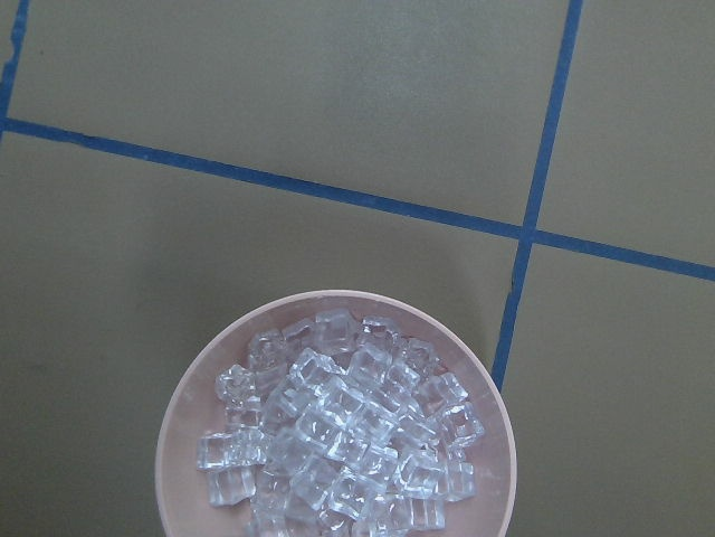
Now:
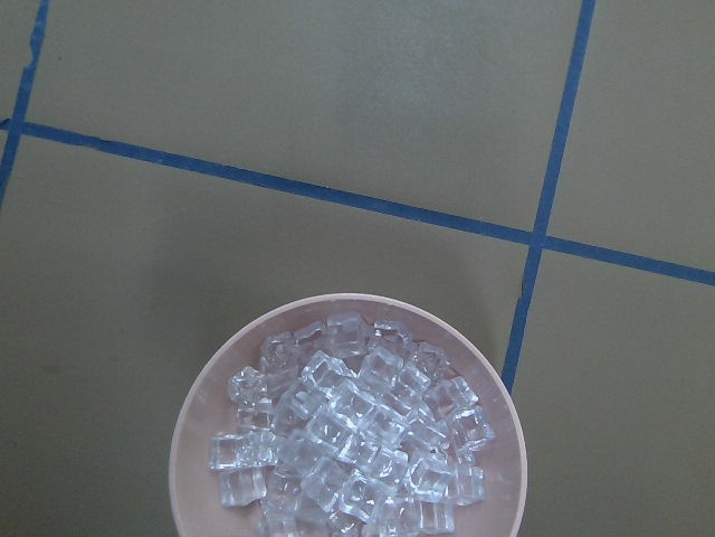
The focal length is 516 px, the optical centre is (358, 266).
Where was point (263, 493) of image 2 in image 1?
[252, 492]
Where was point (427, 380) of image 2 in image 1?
[416, 377]
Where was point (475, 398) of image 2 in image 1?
[464, 394]
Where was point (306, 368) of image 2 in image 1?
[294, 366]
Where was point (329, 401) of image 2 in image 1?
[317, 398]
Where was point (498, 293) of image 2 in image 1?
[488, 288]
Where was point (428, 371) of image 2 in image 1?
[417, 368]
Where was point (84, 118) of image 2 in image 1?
[67, 113]
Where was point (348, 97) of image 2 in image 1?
[335, 91]
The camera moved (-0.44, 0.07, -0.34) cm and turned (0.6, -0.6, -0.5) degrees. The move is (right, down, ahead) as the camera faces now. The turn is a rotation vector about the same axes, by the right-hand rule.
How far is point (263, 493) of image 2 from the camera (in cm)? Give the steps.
In image 1: (252, 492)
Lens distortion: small
Without the rotation = (252, 492) rotated by (-0.6, 0.6, 0.5) degrees = (255, 497)
Shift in x = 255 - 263 = -8 px, too small to triangulate
Depth by eye: about 33.8 cm
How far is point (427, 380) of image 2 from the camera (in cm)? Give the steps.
In image 1: (416, 377)
Lens distortion: small
Without the rotation = (416, 377) rotated by (-0.6, 0.6, 0.5) degrees = (421, 383)
Shift in x = 421 - 427 = -6 px, too small to triangulate
Depth by eye: about 33.7 cm
